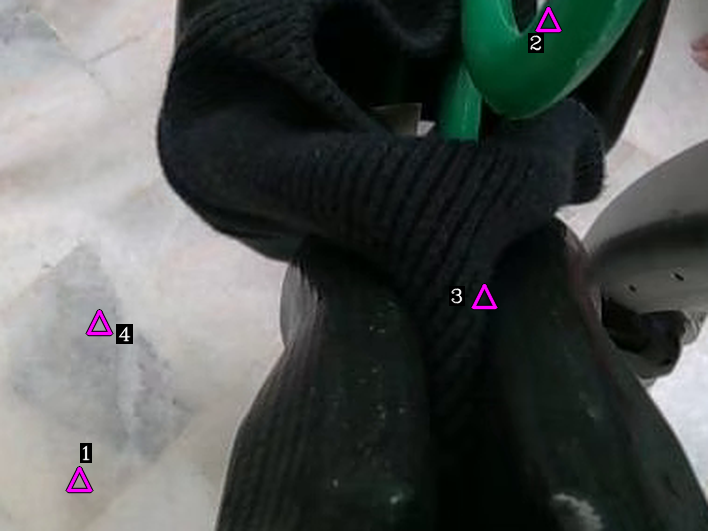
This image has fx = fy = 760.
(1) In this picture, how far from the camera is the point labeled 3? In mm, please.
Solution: 67
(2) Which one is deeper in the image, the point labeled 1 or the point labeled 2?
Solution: point labeled 1
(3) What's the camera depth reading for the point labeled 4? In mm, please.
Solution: 856
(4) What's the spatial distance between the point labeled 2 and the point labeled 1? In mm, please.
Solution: 840
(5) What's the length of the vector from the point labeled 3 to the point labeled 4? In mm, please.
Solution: 846
